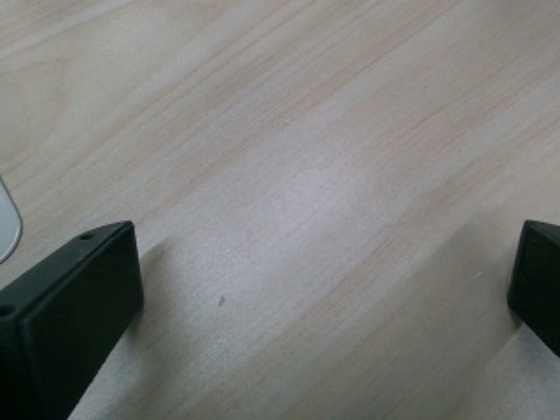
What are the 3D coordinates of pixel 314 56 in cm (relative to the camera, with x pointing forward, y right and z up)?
(12.2, 1.1, 4.9)

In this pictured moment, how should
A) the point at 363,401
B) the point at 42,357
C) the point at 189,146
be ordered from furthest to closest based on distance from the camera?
the point at 189,146, the point at 363,401, the point at 42,357

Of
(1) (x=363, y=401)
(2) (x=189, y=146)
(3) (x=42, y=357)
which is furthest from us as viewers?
(2) (x=189, y=146)

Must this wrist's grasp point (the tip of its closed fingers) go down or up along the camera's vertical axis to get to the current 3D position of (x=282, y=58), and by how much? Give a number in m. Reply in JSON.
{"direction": "up", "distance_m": 0.056}

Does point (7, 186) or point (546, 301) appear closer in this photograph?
point (546, 301)

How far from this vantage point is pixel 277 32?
125 millimetres

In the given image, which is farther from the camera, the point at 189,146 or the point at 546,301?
the point at 189,146

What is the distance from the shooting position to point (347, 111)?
11.5 centimetres

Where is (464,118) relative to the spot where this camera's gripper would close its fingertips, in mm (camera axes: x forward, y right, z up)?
(0, 44, 35)

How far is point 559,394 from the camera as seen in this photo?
88mm

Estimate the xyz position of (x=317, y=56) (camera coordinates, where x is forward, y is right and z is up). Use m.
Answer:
(0.122, 0.012, 0.049)

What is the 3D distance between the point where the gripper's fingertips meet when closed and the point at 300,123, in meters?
0.03

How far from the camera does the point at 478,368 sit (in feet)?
0.30

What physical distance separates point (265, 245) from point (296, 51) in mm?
65

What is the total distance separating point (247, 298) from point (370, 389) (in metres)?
0.04

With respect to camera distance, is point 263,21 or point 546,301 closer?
point 546,301

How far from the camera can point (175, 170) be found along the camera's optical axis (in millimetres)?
109

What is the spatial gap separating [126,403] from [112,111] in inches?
3.20

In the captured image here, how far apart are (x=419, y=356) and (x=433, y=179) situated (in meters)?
0.05

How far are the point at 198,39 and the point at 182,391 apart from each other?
10.5 centimetres

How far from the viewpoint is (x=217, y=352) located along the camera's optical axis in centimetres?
9.3

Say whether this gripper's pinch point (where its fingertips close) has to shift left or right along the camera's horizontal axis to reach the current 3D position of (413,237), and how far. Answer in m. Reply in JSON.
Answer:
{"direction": "right", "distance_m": 0.024}

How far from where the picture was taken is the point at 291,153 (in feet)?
0.36

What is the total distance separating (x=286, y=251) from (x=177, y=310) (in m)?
0.03

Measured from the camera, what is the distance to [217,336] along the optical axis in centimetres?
9.4

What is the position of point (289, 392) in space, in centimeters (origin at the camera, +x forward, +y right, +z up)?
(9.0, 0.2, -4.3)

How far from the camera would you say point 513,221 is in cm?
10.3
